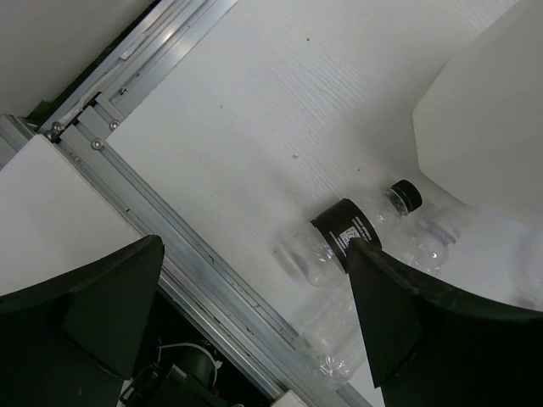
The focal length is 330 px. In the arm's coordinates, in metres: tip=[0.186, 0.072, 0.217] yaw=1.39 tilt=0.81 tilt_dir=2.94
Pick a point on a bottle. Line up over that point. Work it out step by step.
Bottle: at (314, 250)
Where the gripper would land: (257, 208)
Gap right in the picture ≈ 0.052 m
Gap up in the picture ≈ -0.034 m
Picture right, in the arm's axes = (cos(yaw), sin(yaw)) = (cos(1.39), sin(1.39)) = (0.180, 0.984)
Picture up, in the arm's axes = (-sin(yaw), cos(yaw)) = (-0.984, 0.180)
Move = gap right × picture right + gap up × picture up = 0.052 × (0.180, 0.984) + (-0.034) × (-0.984, 0.180) = (0.043, 0.045) m
New position = tip + move = (0.186, 0.072) + (0.043, 0.045) = (0.229, 0.117) m
Distance to move = √(0.043² + 0.045²) = 0.062 m
Lined up already (within 0.02 m)? 0.062 ≥ 0.02, so no
